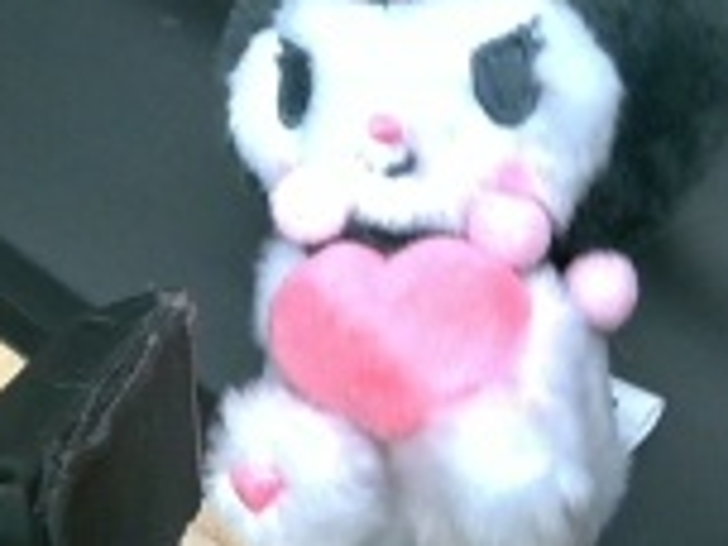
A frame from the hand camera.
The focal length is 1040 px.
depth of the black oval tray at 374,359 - black oval tray not visible
closer to camera (the small plush toy at 452,155 vs the point at 117,203) - the small plush toy at 452,155
